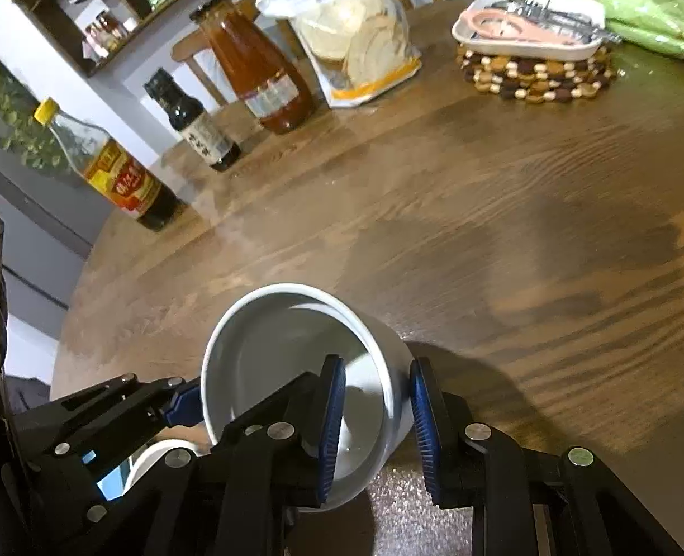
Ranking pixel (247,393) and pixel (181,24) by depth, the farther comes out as pixel (181,24).
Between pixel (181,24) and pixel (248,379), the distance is 1.39 m.
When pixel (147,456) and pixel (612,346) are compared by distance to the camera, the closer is pixel (612,346).
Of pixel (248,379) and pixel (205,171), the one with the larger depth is pixel (205,171).
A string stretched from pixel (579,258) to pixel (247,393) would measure 0.19 m.
